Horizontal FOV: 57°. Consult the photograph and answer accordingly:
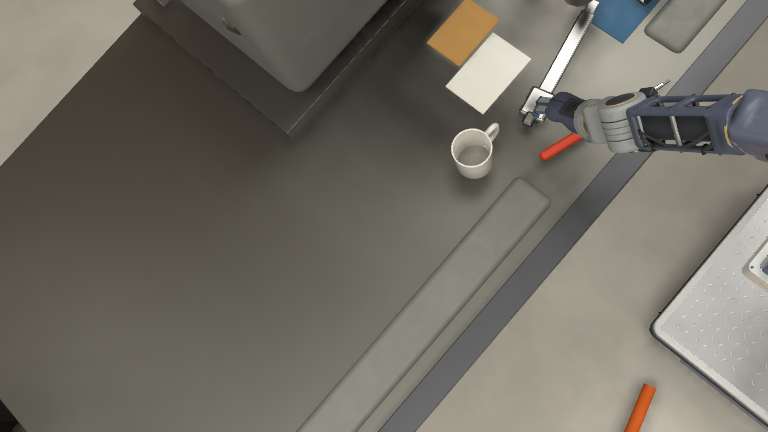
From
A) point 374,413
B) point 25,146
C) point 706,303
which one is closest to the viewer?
point 374,413

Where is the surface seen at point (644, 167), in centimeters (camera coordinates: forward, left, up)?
(215.9, -80.1, 14.9)

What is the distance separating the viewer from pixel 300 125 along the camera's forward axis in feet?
4.712

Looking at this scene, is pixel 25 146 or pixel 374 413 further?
pixel 25 146

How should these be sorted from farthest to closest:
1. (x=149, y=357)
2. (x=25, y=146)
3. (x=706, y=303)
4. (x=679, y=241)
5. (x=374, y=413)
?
(x=679, y=241) → (x=706, y=303) → (x=25, y=146) → (x=149, y=357) → (x=374, y=413)

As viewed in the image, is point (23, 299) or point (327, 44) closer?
point (327, 44)

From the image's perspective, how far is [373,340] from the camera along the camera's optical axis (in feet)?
4.375

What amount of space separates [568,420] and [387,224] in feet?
3.317

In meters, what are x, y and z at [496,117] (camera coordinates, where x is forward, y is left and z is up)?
(1.393, -0.223, 0.195)

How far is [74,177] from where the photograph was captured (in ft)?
5.066

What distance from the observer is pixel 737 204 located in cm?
208.1

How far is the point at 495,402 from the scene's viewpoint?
6.817 feet

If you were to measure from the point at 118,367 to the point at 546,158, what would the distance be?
0.946 meters

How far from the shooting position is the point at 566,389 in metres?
2.049

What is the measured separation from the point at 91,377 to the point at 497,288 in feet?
2.741

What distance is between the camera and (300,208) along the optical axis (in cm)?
142.6

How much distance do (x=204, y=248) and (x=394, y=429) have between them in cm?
53.3

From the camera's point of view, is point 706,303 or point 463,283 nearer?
point 463,283

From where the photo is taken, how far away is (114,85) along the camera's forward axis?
1581mm

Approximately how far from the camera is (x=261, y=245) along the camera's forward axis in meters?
1.423

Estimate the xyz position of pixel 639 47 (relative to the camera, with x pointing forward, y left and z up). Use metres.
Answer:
(1.371, -0.499, 0.329)

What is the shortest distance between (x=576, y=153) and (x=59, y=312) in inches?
43.50

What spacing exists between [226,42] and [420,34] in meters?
0.412
